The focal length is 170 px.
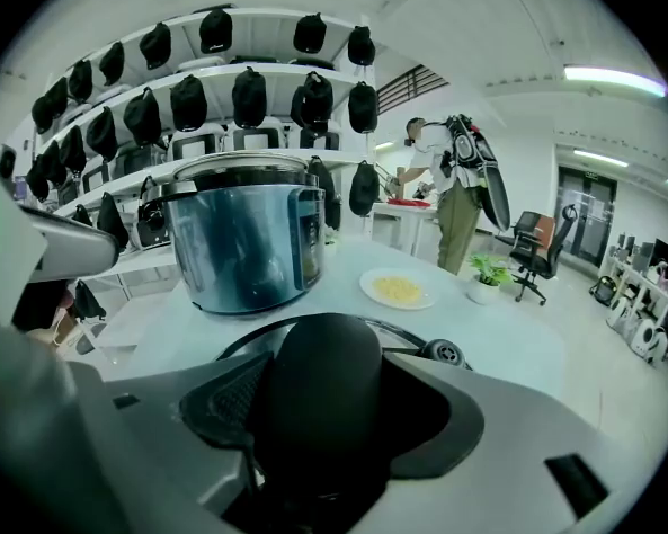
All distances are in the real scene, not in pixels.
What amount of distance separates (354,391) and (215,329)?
0.674 ft

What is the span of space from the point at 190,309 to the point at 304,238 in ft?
0.735

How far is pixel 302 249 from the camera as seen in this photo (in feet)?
0.717

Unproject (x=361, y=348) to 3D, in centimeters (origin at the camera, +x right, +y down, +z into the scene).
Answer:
(1.7, 5.1, 10.0)

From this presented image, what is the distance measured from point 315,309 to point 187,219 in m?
0.206

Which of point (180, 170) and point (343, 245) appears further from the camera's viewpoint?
point (343, 245)

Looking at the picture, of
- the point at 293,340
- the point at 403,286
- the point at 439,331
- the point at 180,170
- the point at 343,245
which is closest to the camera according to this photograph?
the point at 293,340

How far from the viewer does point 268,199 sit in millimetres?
170

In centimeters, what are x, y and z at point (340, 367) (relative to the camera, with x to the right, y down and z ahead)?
(0.4, 5.7, 8.8)

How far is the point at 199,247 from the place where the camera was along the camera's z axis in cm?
16.0

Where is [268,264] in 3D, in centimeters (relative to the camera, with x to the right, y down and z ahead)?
(-7.8, -0.4, 19.5)

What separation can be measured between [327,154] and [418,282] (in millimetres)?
676

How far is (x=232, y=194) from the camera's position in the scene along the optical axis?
0.150 meters

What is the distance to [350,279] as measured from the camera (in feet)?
1.115

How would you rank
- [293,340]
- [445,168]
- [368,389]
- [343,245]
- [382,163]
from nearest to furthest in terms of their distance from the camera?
[368,389] → [293,340] → [343,245] → [445,168] → [382,163]

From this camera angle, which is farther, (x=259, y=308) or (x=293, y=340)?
(x=259, y=308)

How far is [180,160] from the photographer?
46.6cm

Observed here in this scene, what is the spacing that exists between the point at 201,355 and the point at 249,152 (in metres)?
0.235

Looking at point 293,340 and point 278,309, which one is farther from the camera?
point 278,309

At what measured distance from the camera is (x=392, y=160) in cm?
425.8

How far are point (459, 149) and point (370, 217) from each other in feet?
2.478

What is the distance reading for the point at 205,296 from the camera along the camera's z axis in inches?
7.36

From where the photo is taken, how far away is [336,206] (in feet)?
2.974
